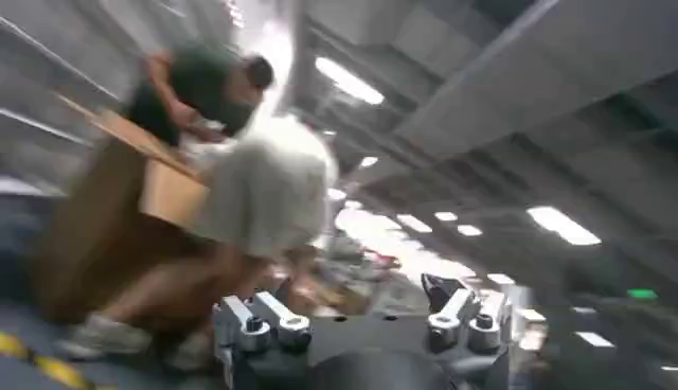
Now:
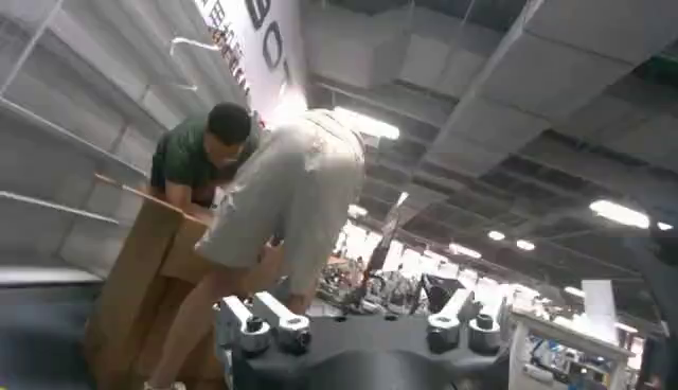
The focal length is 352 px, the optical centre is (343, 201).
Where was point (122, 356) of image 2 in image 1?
[69, 285]
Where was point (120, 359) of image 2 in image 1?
[66, 288]
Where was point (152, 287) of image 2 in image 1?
[108, 225]
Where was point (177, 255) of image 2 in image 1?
[139, 198]
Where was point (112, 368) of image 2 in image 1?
[58, 294]
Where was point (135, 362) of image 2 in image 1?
[81, 292]
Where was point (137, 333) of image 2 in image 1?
[87, 265]
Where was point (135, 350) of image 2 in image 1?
[83, 281]
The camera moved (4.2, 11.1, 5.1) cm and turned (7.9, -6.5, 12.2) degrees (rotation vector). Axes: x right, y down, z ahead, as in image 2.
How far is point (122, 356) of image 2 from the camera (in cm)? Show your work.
In image 1: (69, 285)
Lens distortion: small
With the camera's turn undone = (69, 285) rotated by (-7.9, 6.5, -12.2) degrees = (143, 381)
Shift in y = 381 − 356 = 25 px
Pixels from centre = 381 − 201 = 180 px
Depth = (focal length × move down − pixels from centre × move ahead) / shift = (352 × 11.1 − 180 × 5.1) / 25 = (3907.2 − 918) / 25 = 2989.2 / 25 = 119.6 cm
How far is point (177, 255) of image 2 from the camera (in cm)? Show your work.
In image 1: (139, 198)
Lens distortion: small
With the camera's turn undone = (139, 198) rotated by (-7.9, 6.5, -12.2) degrees = (195, 283)
Shift in y = 283 − 255 = 28 px
Pixels from centre = 283 − 201 = 82 px
Depth = (focal length × move down − pixels from centre × move ahead) / shift = (352 × 11.1 − 82 × 5.1) / 28 = (3907.2 − 418.2) / 28 = 3489 / 28 = 124.6 cm
